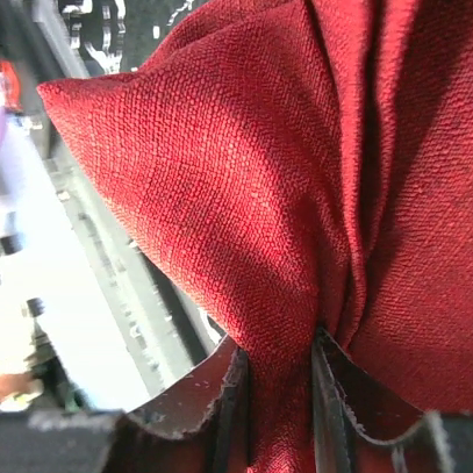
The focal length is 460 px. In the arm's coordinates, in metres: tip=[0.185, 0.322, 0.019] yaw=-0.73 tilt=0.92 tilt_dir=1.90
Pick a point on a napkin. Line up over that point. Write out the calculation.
Napkin: pixel (284, 420)
Where the gripper would land: (291, 327)
Offset right in the picture ≈ 0.025 m
Offset up in the picture ≈ -0.007 m
Picture right, in the arm's axes = (cos(yaw), sin(yaw)) = (cos(-0.73), sin(-0.73)) = (0.745, -0.667)
Picture up, in the arm's axes = (-sin(yaw), cos(yaw)) = (0.667, 0.745)
Move = offset right × picture right + offset up × picture up = 0.025 × (0.745, -0.667) + (-0.007) × (0.667, 0.745) = (0.014, -0.022) m
Target = tip + move = (0.185, 0.322) + (0.014, -0.022) = (0.199, 0.300) m
Distance to move = √(0.014² + (-0.022)²) = 0.026 m
Lined up to begin with (within 0.02 m)? 0.026 ≥ 0.02, so no
